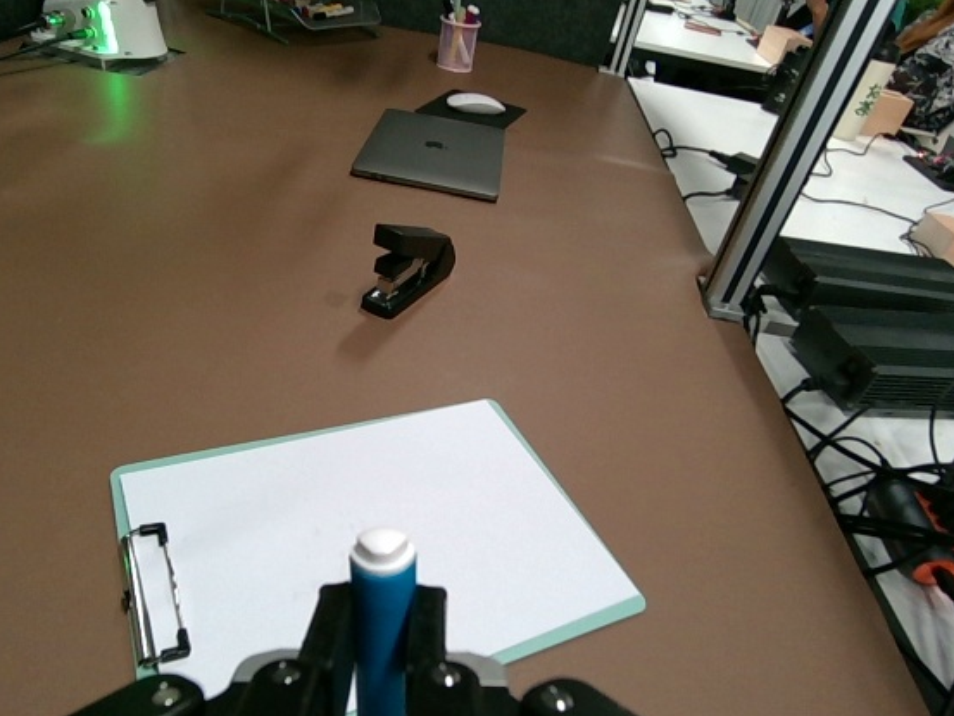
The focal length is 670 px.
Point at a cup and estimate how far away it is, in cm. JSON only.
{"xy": [458, 35], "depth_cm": 145.9}
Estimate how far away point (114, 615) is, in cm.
38.1
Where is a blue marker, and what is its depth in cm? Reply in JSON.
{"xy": [382, 558], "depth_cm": 14.6}
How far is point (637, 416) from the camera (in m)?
0.604
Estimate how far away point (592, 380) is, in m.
0.637
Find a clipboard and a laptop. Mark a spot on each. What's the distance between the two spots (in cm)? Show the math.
Clipboard: at (256, 523), depth ~ 44.4 cm
Laptop: at (413, 150), depth ~ 101.9 cm
Gap in the image plane ~ 46.2 cm
Depth gap = 101.9 - 44.4 = 57.5 cm
Distance = sqrt(gap in the image plane**2 + depth gap**2) = sqrt(46.2**2 + 57.5**2) = 73.8 cm
